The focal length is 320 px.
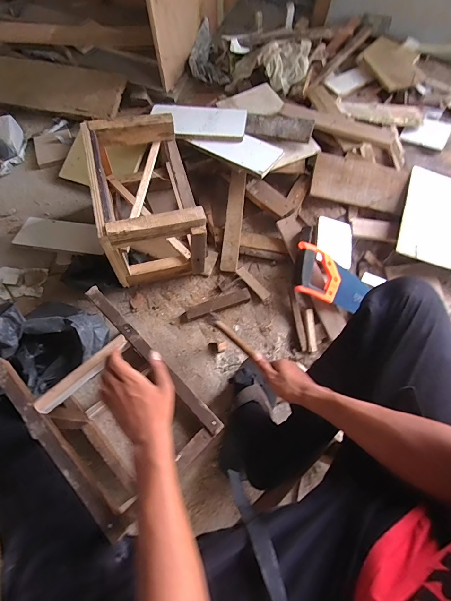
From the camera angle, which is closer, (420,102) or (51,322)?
(51,322)

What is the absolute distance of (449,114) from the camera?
3.692ft

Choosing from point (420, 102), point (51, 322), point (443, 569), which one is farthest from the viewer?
point (420, 102)

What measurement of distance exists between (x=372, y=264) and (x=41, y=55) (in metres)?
1.34

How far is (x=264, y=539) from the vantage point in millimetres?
420

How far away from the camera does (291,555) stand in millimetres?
432

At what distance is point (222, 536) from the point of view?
457 millimetres

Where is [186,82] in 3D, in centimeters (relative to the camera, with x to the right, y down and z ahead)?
(-13.4, -75.7, 112.3)

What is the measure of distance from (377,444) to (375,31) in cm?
140.4

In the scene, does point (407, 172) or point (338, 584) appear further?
point (407, 172)

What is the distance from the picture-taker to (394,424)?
1.469 feet

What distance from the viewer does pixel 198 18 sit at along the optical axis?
111.3 centimetres

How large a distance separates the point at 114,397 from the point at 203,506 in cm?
40.1

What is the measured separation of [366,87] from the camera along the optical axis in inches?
43.17

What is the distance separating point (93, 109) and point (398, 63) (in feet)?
3.46

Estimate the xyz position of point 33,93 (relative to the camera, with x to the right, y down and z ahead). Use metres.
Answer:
(-0.650, -0.702, 1.095)

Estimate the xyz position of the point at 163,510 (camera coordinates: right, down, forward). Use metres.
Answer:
(-0.072, 0.245, 0.378)

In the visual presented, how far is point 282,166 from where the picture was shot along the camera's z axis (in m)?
0.92

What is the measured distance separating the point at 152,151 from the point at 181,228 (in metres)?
0.27

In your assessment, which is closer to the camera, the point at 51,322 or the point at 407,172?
the point at 51,322

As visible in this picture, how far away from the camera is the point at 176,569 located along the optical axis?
0.34 metres

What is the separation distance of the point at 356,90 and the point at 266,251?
2.308 ft

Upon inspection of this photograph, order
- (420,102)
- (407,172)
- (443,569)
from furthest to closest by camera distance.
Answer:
(420,102), (407,172), (443,569)
